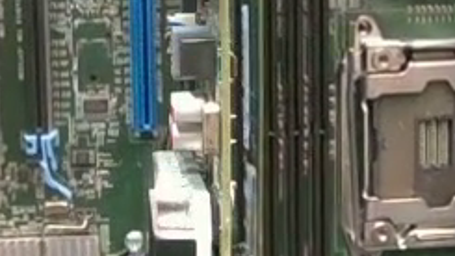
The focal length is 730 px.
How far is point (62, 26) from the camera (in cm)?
28.3
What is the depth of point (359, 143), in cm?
28.9
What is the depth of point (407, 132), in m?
0.291
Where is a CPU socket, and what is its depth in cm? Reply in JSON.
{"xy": [431, 110], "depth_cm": 29.1}
